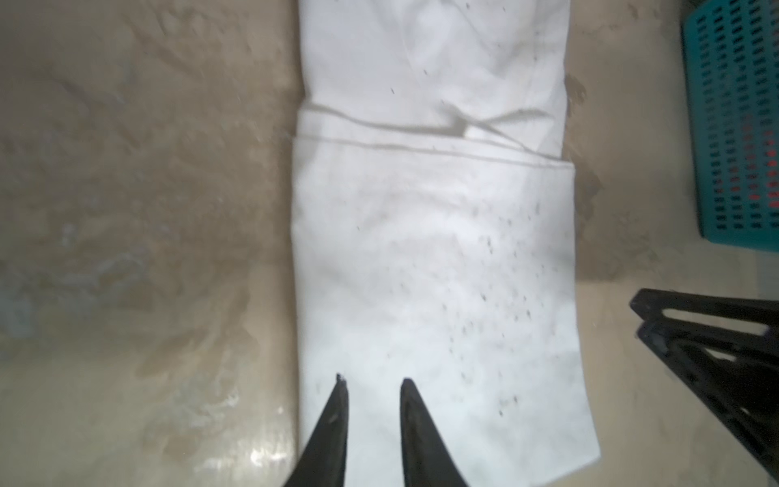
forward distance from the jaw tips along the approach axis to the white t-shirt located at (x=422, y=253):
0.080 m
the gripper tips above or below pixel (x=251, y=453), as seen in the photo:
Above
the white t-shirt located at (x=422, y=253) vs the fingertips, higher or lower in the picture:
Higher
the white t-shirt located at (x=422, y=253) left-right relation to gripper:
Right
